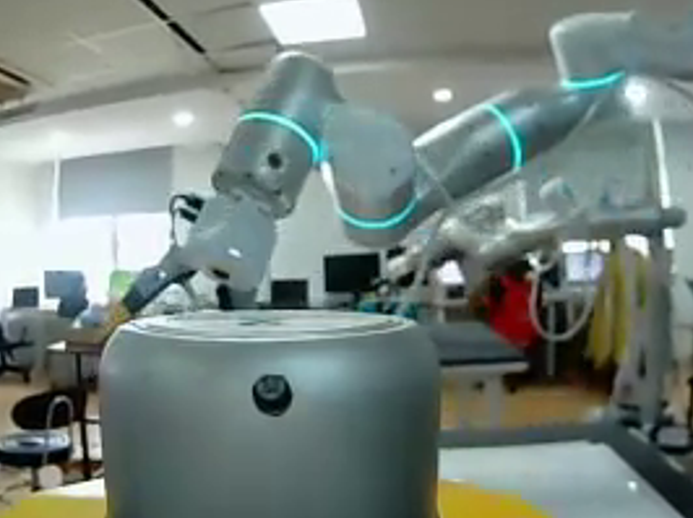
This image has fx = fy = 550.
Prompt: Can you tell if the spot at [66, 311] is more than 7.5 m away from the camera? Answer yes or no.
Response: no

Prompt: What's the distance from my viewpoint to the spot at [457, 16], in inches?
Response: about 131.3 in

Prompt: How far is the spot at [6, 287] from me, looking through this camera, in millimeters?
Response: about 5140 mm

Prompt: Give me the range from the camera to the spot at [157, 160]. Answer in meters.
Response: about 5.232 m

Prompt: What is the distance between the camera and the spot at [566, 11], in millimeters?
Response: about 3171 mm

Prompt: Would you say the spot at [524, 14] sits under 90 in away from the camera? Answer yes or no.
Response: no

